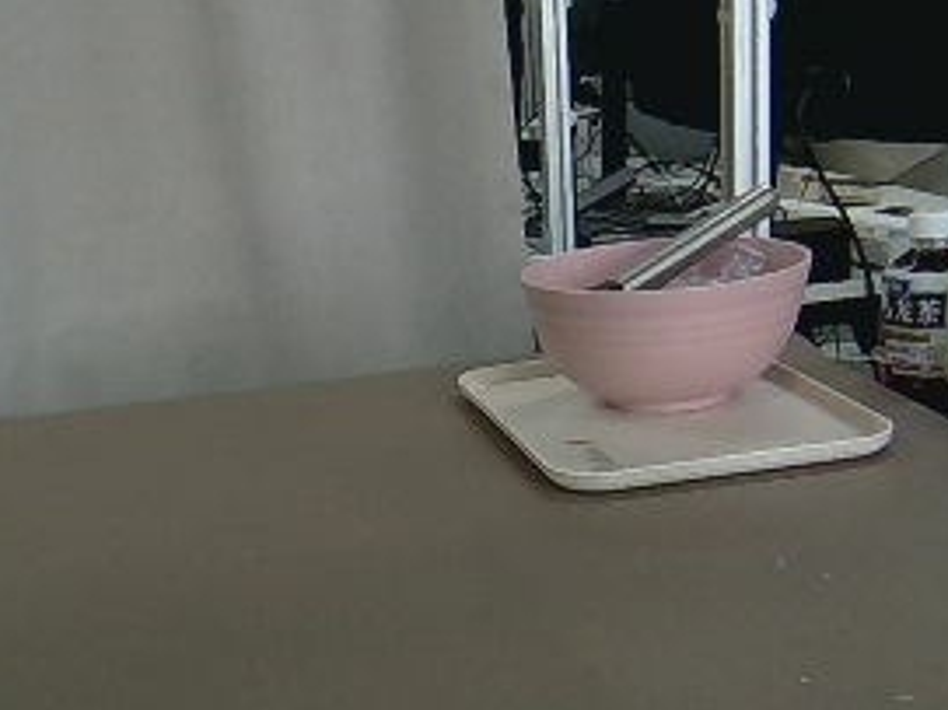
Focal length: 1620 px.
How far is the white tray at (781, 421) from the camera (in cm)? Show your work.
Real size ≈ 25.6 cm
Edges: (497, 425), (889, 431)
Size in the image = √((889 - 497)² + (431 - 425)²) = 392 px
Depth = focal length × real size / size in the image = 1620 × 25.6 / 392 = 105.8 cm
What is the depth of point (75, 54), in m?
1.82
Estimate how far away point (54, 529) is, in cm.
103.5
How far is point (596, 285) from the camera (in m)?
1.14
